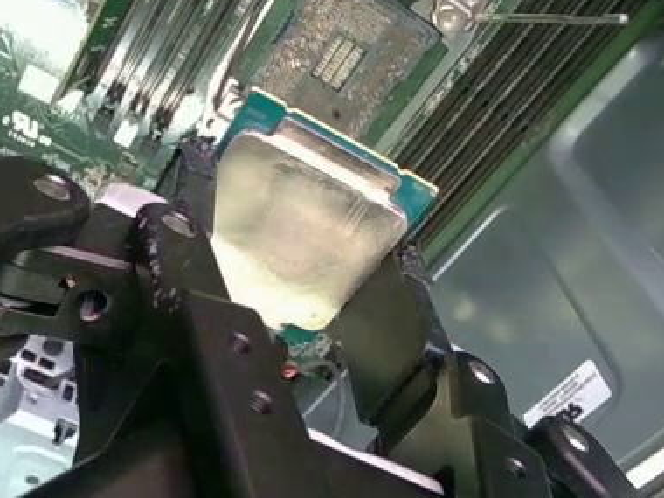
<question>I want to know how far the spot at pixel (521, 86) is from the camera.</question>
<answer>Looks like 280 mm.</answer>
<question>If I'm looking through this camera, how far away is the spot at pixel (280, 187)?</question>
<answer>It's roughly 141 mm from the lens.</answer>
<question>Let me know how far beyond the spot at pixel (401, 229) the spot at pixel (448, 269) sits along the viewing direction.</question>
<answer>It's 166 mm deeper.</answer>
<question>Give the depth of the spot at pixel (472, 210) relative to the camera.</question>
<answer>It's roughly 310 mm from the lens.</answer>
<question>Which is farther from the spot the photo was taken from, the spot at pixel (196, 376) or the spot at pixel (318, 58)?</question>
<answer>The spot at pixel (318, 58), by depth.</answer>
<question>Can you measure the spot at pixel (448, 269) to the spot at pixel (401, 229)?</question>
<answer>roughly 170 mm</answer>
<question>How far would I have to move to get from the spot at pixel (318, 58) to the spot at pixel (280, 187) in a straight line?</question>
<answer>The distance is about 137 mm.</answer>
